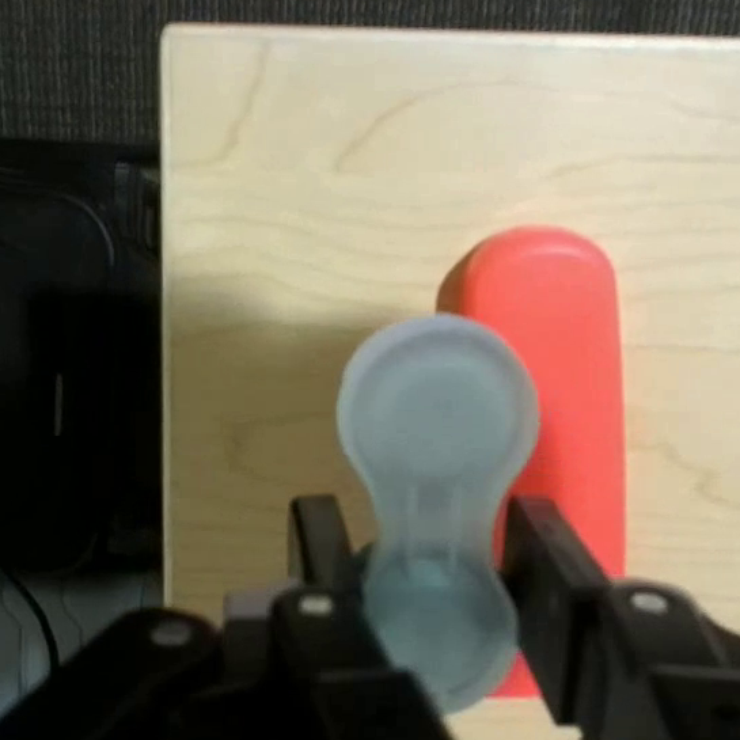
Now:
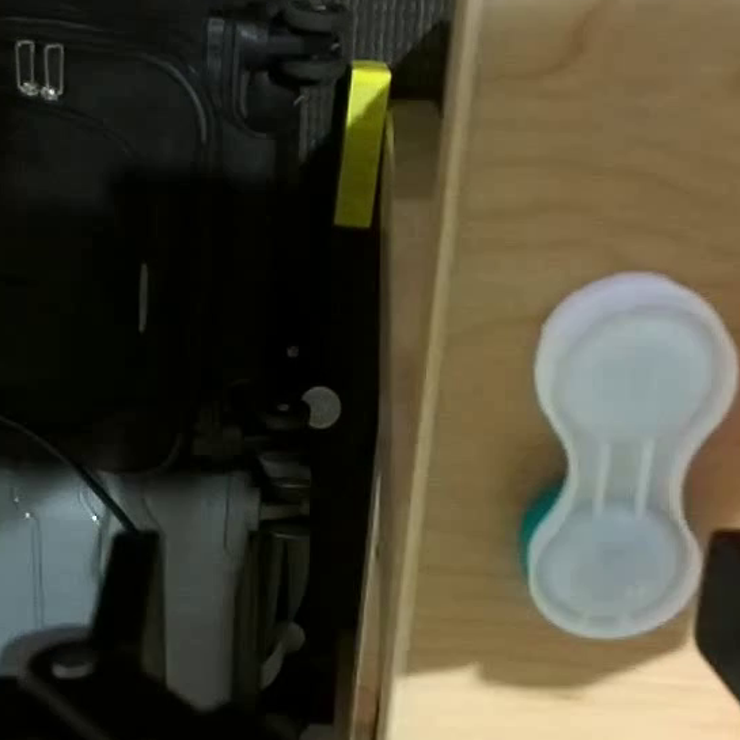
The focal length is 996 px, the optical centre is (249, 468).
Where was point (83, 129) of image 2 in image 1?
[3, 256]
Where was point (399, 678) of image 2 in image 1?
hidden
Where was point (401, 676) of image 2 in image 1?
hidden
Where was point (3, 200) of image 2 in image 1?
out of view
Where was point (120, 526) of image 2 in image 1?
[39, 628]
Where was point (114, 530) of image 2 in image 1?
[34, 631]
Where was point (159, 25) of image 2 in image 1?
[72, 169]
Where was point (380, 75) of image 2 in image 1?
hidden
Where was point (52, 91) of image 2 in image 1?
out of view
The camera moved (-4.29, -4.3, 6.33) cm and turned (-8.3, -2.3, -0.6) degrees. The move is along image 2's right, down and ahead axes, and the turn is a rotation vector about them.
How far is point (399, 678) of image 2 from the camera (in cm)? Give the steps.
Same point in image 1: hidden, so can't triangulate
Estimated depth ≈ 21.3 cm
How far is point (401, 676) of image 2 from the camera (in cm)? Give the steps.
Same point in image 1: hidden, so can't triangulate
Estimated depth ≈ 21.3 cm
